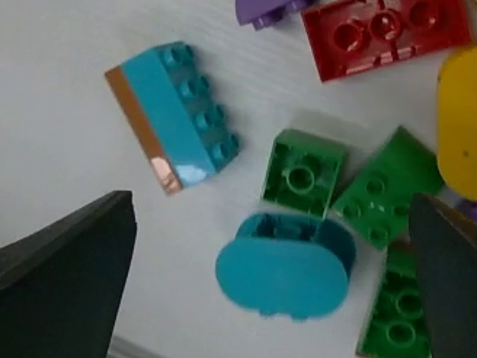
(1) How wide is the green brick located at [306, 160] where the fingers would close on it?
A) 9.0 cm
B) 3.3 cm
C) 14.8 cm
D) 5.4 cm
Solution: B) 3.3 cm
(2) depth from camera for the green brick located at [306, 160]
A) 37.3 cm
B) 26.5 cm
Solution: B) 26.5 cm
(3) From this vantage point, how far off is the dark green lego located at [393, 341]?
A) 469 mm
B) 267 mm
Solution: B) 267 mm
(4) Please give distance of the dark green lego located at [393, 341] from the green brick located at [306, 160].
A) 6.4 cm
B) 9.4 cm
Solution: B) 9.4 cm
